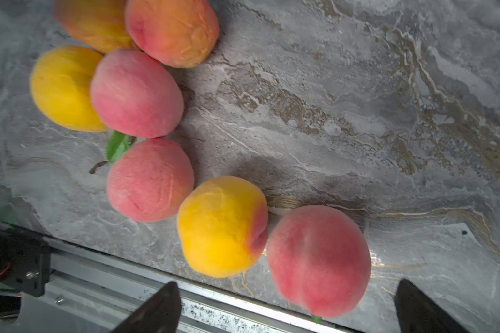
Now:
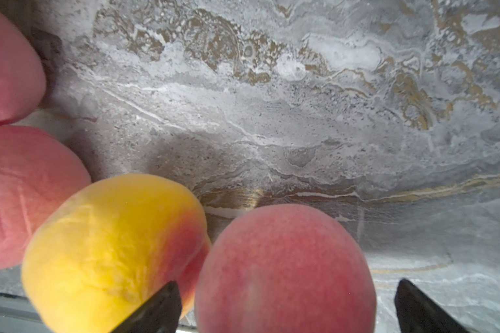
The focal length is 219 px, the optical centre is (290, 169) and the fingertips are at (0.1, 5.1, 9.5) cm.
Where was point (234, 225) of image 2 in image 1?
[292, 212]
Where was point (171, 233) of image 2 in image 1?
[257, 211]
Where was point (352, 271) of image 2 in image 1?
[361, 252]
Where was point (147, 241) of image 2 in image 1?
[247, 211]
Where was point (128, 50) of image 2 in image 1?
[235, 104]
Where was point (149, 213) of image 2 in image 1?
[247, 198]
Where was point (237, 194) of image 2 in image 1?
[287, 199]
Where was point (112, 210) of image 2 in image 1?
[231, 192]
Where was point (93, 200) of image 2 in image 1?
[220, 186]
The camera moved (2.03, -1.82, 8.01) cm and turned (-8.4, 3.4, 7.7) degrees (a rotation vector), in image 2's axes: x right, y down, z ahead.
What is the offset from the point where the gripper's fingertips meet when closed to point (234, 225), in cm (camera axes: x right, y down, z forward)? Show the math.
In image 1: (292, 212)
Lens distortion: small
Corrected for the turn = (292, 212) rotated by (8.4, -3.4, -7.7) degrees = (283, 180)
Parallax in x = 283 - 234 = 49 px
Pixels from centre = 283 - 290 = -7 px
Depth = (focal length * move right - pixels from centre * move ahead) / parallax = (219 * 2.03 - (-7) * 8.01) / 49 = (444.57 - (-56.07)) / 49 = 500.64 / 49 = 10.2 cm
Right of the camera ≈ -2.6 cm
Down from the camera ≈ 2.4 cm
From the fingertips = (right, down, depth) - fingertips = (-2.6, 2.4, 10.2) - (0.1, 5.1, 9.5) = (-2.7, -2.7, 0.7) cm
Between the fingers? no
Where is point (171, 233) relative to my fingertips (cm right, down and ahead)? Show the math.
In image 1: (257, 211)
Lens distortion: small
Corrected for the turn = (257, 211) rotated by (8.4, -3.4, -7.7) degrees = (248, 184)
Parallax in x = 248 - 171 = 77 px
Pixels from centre = 248 - 290 = -42 px
Depth = (focal length * move right - pixels from centre * move ahead) / parallax = (219 * 2.03 - (-42) * 8.01) / 77 = (444.57 - (-336.42)) / 77 = 780.99 / 77 = 10.1 cm
Right of the camera ≈ -5.5 cm
Down from the camera ≈ 2.8 cm
From the fingertips = (right, down, depth) - fingertips = (-5.5, 2.8, 10.1) - (0.1, 5.1, 9.5) = (-5.6, -2.3, 0.6) cm
Between the fingers? no
